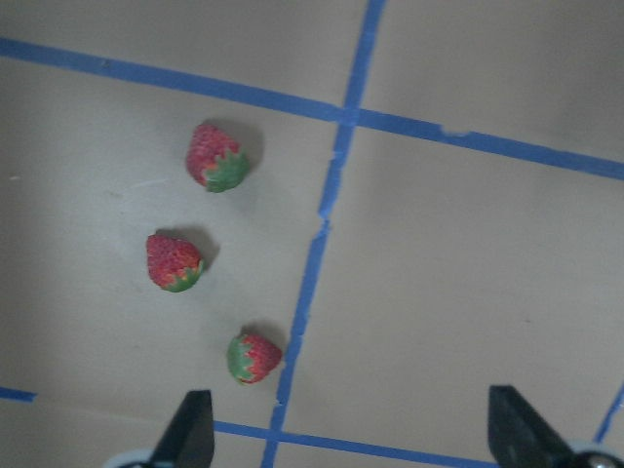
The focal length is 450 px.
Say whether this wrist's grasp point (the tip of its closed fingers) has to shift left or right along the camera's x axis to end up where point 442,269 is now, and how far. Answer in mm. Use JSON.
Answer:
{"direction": "right", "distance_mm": 70}

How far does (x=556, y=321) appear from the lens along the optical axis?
0.302m

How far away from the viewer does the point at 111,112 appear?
0.255 m

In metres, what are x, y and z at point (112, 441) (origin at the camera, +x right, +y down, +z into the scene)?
(-0.151, 0.155, 0.339)

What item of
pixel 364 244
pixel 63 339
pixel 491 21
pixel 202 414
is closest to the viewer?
pixel 202 414

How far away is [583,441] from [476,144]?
0.809ft

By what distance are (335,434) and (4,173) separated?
0.922 feet

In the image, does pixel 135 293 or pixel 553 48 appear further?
pixel 135 293

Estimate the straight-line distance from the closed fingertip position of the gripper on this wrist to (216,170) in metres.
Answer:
0.135

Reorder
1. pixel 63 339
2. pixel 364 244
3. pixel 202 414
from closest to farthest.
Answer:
pixel 202 414 < pixel 364 244 < pixel 63 339

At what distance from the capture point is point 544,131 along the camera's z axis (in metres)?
0.259

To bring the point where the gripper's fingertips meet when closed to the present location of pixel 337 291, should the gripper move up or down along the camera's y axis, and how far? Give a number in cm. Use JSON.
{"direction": "up", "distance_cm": 2.2}

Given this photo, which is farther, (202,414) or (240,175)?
(240,175)

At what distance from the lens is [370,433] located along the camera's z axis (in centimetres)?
33.5

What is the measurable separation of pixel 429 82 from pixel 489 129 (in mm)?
45

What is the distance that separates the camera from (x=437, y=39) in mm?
242

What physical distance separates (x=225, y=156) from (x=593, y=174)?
0.214 m

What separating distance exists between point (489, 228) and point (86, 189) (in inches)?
9.70

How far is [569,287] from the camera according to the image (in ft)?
0.962

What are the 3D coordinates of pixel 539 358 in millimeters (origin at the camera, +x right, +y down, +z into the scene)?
(156, 85, 312)

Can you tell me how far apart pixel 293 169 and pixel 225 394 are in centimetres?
17.1

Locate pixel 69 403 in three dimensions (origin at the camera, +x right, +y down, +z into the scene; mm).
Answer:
(-176, 121, 326)

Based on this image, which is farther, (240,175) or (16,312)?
(16,312)

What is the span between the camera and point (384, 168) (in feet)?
0.874

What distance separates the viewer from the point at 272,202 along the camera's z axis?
0.274 m

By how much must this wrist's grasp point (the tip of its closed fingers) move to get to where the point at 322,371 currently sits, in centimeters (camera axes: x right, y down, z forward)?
(-0.6, 3.8, 15.6)

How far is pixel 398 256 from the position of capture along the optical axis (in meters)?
0.286
